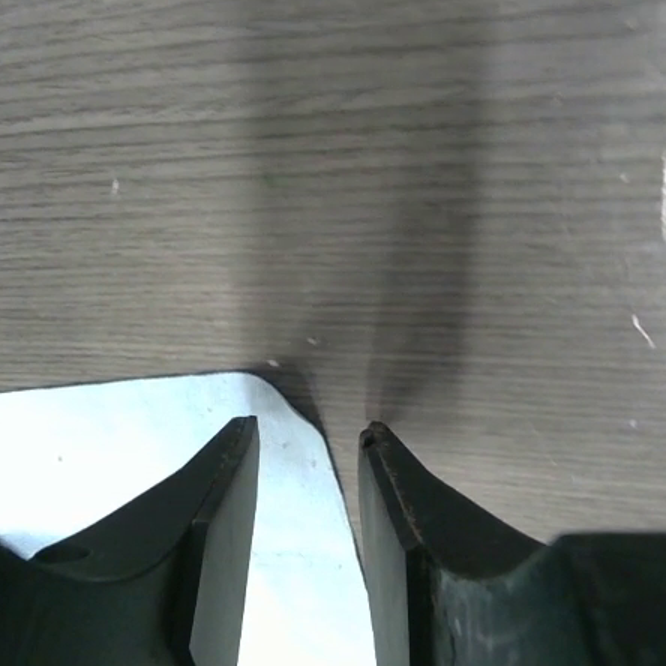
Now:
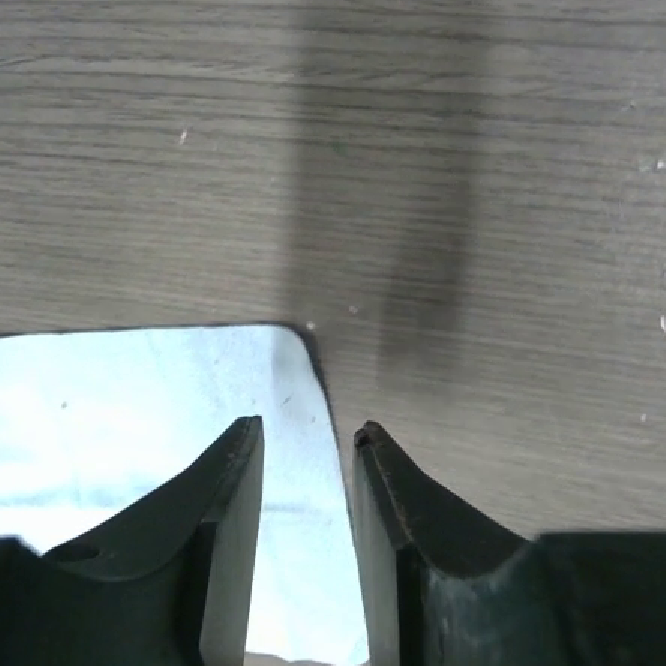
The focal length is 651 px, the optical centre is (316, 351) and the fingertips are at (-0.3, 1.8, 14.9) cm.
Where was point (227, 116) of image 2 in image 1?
[153, 161]
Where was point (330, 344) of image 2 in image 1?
[299, 379]
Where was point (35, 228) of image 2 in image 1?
out of view
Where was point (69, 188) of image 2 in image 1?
[16, 250]
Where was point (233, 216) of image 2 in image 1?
[177, 261]
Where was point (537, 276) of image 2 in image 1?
[494, 287]
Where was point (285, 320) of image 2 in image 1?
[254, 363]
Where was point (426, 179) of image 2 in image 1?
[362, 200]
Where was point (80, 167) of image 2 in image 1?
[22, 228]
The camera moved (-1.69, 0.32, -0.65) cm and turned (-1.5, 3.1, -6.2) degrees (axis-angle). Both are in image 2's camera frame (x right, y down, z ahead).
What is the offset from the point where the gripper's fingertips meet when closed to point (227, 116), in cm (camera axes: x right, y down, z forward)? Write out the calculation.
Match in image 1: (153, 161)
Lens distortion: small
With the camera's turn undone = (153, 161) rotated by (1.5, -3.1, 6.2) degrees = (137, 121)
Shift in x = 137 - 227 = -90 px
Pixels from centre = 137 - 316 = -179 px
Depth = (focal length * move right - pixels from centre * move ahead) / shift = (651 * (-1.69) - (-179) * (-0.65)) / (-90) = (-1100.19 - 116.35) / (-90) = -1216.54 / (-90) = 13.5 cm
Right of the camera = (x - centre x) * depth / focal length = (227 - 316) * 13.5 / 651 = -1.8 cm
Down from the camera = (y - centre y) * depth / focal length = (116 - 351) * 13.5 / 651 = -4.9 cm
From the fingertips = (right, down, depth) - fingertips = (-1.8, -4.9, 13.5) - (-0.3, 1.8, 14.9) = (-1.5, -6.7, -1.4) cm
Between the fingers? no
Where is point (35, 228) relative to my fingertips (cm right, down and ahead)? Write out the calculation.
Match in image 1: out of view, so can't triangulate
Estimated depth ~ 16.2 cm
Right of the camera = (x - centre x) * depth / focal length = (35 - 316) * 16.2 / 651 = -7.0 cm
Down from the camera = (y - centre y) * depth / focal length = (228 - 351) * 16.2 / 651 = -3.1 cm
From the fingertips = (right, down, depth) - fingertips = (-7.0, -3.1, 16.2) - (-0.3, 1.8, 14.9) = (-6.7, -4.9, 1.3) cm
Between the fingers? no
